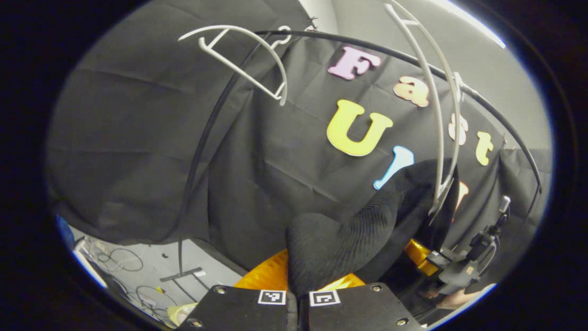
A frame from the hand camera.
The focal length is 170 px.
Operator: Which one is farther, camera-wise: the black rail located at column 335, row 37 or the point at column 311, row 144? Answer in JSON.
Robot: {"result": "point at column 311, row 144"}
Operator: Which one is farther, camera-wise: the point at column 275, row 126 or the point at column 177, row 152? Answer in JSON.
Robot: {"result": "point at column 275, row 126"}
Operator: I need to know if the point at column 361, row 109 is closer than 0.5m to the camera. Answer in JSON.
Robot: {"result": false}
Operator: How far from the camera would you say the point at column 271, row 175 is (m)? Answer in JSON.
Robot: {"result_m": 0.92}
